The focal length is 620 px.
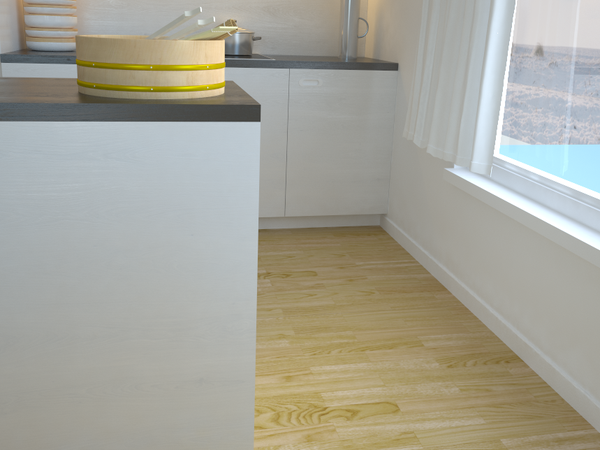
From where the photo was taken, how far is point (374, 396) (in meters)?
2.00

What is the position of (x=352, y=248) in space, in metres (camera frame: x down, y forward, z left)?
(0.12, 3.28, -0.28)

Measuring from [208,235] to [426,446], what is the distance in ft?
2.88

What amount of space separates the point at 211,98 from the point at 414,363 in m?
1.22

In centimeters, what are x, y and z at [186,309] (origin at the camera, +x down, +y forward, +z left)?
(21, 153, 28)

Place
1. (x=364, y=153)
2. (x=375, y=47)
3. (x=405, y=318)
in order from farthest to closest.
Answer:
1. (x=375, y=47)
2. (x=364, y=153)
3. (x=405, y=318)

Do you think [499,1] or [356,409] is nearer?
[356,409]

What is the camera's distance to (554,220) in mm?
2019

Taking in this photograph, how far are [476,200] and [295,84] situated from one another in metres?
1.19

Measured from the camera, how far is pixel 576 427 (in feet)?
6.21

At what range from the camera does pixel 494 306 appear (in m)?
2.44

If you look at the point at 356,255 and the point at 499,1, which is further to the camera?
the point at 356,255

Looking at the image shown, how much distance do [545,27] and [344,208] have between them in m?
1.58

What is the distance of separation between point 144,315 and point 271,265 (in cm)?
151

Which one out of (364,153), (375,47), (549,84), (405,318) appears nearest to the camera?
(549,84)

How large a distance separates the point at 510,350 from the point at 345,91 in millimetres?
1608

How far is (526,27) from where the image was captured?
2.29 metres

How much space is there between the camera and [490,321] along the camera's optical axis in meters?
2.46

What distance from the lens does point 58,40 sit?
3.19m

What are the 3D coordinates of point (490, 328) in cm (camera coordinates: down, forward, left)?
(40, 246, -75)

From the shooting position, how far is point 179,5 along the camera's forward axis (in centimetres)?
351

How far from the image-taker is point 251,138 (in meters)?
1.43

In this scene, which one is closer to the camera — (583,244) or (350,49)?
(583,244)
